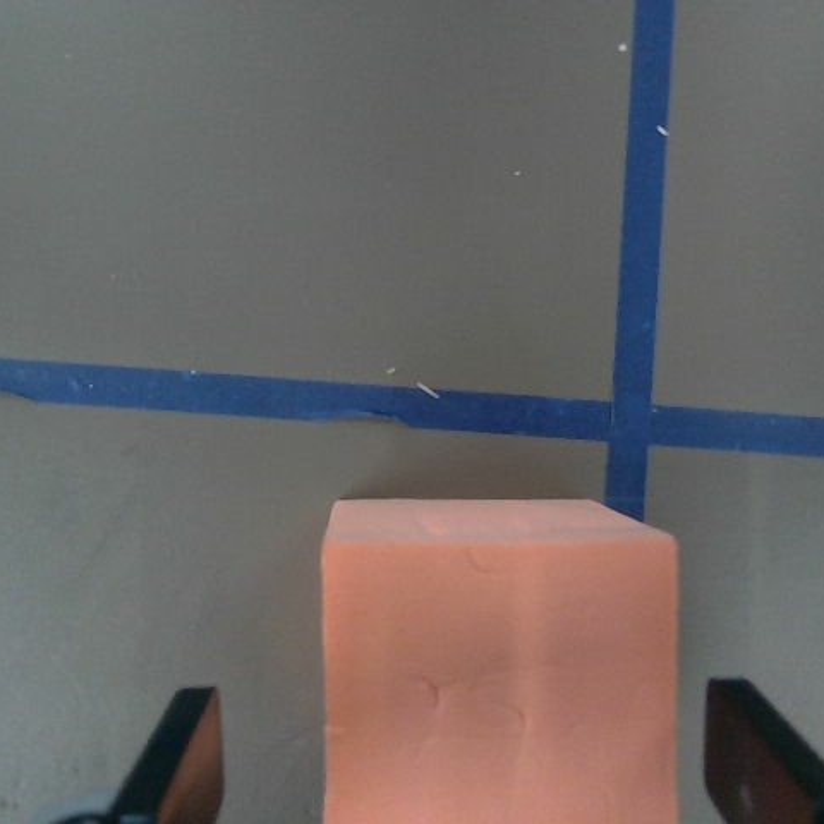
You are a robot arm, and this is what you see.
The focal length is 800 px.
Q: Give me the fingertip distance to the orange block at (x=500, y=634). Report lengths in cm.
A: 3.5 cm
